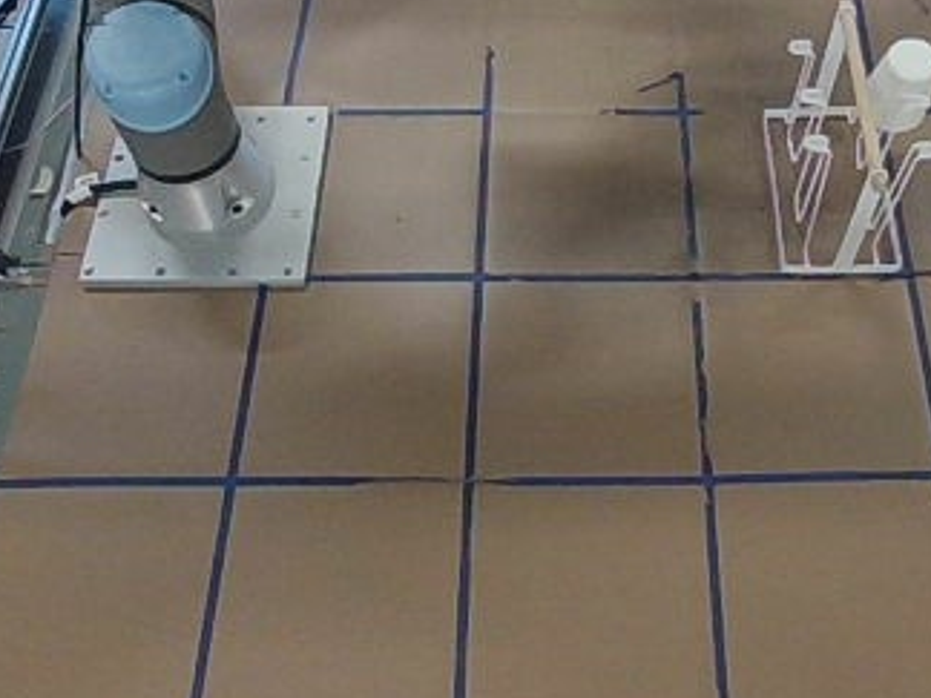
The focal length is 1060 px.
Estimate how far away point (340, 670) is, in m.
0.975
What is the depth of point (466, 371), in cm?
112.2
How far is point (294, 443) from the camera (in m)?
1.085
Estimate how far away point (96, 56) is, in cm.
102.7
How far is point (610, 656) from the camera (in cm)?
97.8
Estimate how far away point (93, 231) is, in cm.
120.2
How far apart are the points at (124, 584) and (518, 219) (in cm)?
55.8
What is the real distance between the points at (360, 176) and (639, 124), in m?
0.341
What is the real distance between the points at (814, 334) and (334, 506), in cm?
53.3
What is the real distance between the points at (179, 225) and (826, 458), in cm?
74.5
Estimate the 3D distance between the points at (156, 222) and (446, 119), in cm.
35.7
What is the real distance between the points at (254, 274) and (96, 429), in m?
0.231
